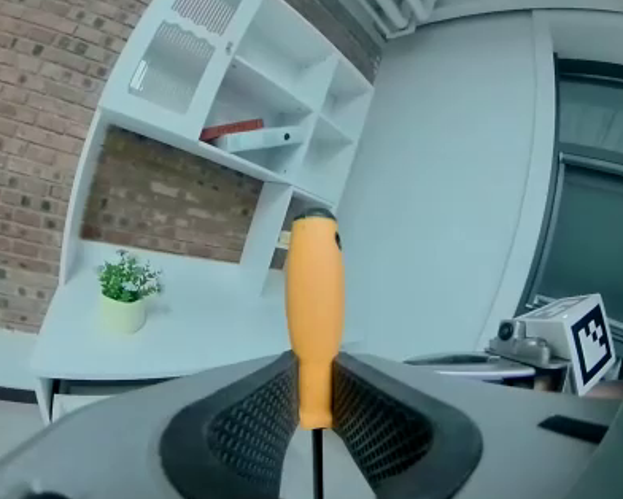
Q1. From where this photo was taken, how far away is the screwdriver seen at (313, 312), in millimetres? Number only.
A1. 107

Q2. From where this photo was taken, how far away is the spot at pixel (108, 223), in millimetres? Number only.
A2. 765

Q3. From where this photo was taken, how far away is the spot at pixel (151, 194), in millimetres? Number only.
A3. 846

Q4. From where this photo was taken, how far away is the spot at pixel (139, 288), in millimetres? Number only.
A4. 503

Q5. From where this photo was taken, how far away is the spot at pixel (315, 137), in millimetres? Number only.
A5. 1125

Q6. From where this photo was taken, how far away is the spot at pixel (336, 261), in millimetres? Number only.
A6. 112

